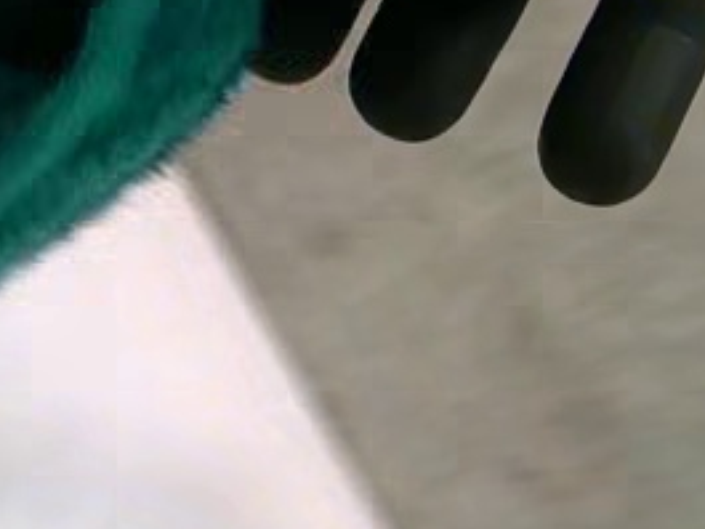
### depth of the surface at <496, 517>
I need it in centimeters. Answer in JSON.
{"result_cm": 71.8}

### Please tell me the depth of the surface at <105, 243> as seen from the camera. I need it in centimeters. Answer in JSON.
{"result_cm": 59.9}

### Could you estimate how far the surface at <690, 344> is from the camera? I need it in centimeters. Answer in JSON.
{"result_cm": 66.5}

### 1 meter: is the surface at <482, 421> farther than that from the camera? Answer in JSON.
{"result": false}

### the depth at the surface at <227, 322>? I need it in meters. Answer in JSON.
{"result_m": 0.685}

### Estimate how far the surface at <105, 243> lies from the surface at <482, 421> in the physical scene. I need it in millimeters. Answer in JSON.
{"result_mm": 278}

